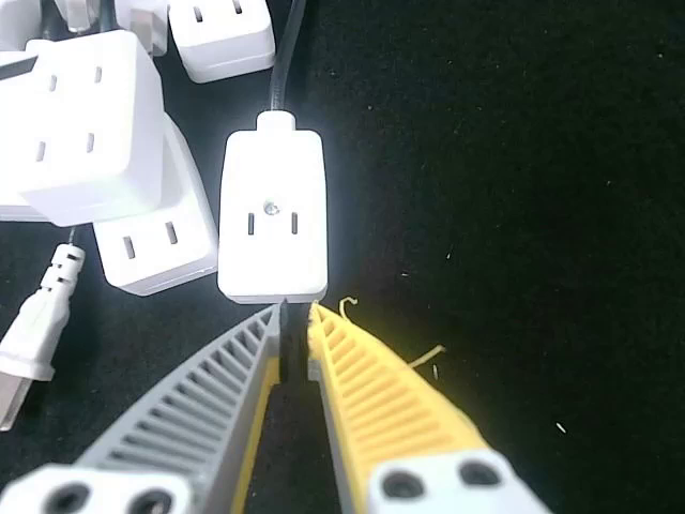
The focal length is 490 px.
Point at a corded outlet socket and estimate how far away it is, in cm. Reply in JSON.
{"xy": [272, 218], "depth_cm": 13.7}
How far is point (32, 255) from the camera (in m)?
0.160
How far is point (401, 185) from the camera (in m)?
0.165
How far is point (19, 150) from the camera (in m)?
0.121
